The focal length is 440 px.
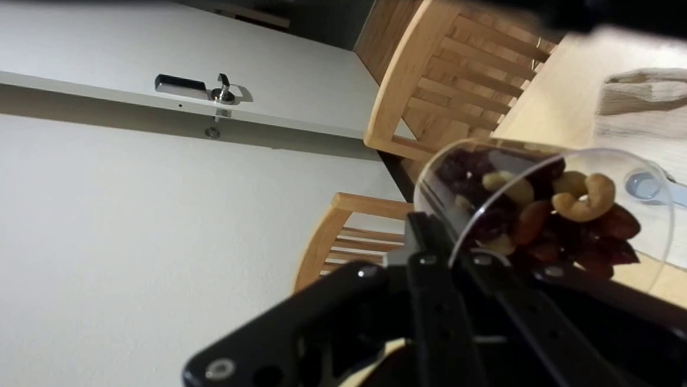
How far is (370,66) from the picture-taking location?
9.243 ft

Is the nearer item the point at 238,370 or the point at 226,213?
the point at 238,370

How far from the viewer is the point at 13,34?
5.093 feet

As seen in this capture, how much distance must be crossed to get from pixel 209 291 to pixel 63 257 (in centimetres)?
37.3

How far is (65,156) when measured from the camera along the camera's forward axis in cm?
140.9

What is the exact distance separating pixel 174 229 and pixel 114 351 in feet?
1.415

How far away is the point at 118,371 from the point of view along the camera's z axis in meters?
0.986

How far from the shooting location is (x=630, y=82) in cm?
53.4

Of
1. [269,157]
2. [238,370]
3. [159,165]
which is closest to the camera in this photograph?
[238,370]

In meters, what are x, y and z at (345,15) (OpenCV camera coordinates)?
(0.014, -1.257, 3.115)

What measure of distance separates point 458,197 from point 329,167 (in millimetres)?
1883

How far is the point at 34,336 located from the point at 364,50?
95.21 inches

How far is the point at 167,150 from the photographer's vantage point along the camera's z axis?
1635mm

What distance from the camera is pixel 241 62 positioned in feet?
6.847

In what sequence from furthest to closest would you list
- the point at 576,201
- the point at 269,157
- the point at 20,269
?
the point at 269,157 → the point at 20,269 → the point at 576,201

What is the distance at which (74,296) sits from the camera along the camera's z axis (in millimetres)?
1078

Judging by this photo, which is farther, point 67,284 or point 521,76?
point 67,284

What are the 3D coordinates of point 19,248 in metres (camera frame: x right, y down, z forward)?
(-0.813, 0.139, 1.119)

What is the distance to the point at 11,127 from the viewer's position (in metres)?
1.407

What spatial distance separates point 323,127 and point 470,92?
1.058m

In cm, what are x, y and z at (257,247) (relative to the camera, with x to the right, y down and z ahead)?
(-28.5, 17.9, 144.9)

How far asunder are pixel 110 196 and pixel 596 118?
1316 mm
